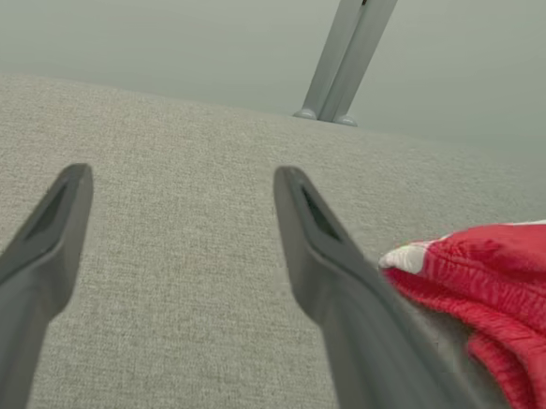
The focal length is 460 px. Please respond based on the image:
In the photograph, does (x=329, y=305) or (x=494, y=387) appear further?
(x=494, y=387)

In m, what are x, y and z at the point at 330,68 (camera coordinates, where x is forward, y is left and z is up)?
(0.713, -0.086, 0.208)

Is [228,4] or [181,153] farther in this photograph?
[228,4]

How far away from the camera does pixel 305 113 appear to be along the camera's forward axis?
75.4 cm

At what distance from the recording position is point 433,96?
0.770 m

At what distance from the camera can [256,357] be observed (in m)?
0.210

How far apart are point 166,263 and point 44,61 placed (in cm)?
55.0

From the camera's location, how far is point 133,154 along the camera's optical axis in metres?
0.296

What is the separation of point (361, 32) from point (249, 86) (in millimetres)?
177

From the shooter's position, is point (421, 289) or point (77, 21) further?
point (77, 21)

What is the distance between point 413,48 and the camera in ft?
2.341

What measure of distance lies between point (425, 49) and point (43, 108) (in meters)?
0.584

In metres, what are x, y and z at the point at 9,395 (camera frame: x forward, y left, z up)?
(0.060, 0.036, -0.027)

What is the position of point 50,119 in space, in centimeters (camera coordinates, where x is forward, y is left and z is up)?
(30.5, 16.1, 6.2)

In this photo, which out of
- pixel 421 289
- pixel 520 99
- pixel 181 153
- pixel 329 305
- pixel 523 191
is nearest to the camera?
pixel 329 305

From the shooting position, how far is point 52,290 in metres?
0.075

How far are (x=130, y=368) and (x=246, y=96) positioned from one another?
584 millimetres

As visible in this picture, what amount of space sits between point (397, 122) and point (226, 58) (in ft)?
0.991

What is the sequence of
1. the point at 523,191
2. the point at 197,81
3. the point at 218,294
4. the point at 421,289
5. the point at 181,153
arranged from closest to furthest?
the point at 218,294 < the point at 421,289 < the point at 181,153 < the point at 523,191 < the point at 197,81

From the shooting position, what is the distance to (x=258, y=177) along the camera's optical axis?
0.313m

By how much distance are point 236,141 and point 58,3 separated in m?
0.428

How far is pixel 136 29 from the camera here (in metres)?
0.622

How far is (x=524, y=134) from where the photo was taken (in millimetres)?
839
